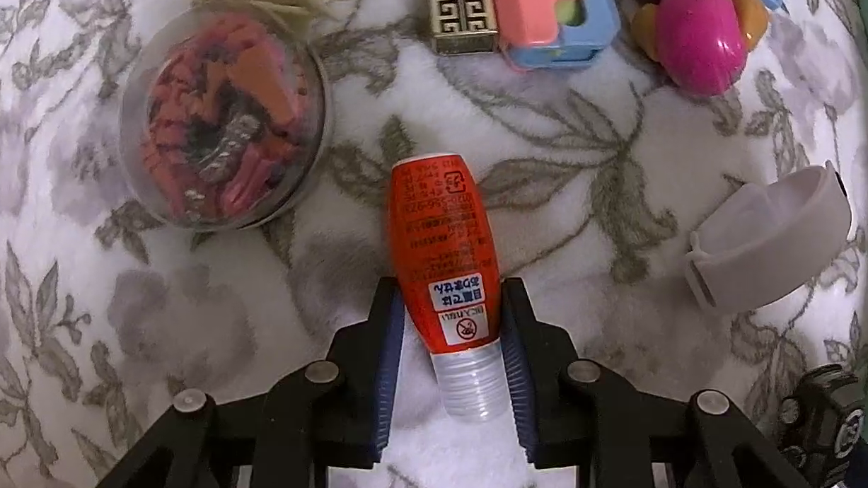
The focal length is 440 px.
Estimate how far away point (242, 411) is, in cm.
6.9
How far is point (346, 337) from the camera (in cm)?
9.2
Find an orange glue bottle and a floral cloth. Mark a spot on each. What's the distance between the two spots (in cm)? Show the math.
Orange glue bottle: pixel (441, 244), depth ≈ 10.9 cm
Floral cloth: pixel (112, 308), depth ≈ 12.6 cm
Offset in the image plane ≈ 13.2 cm
Depth offset = 12.6 - 10.9 = 1.7 cm
Straight-line distance = √(offset in the image plane² + depth offset²) = √(13.2² + 1.7²) = 13.3 cm
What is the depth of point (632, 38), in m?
0.144
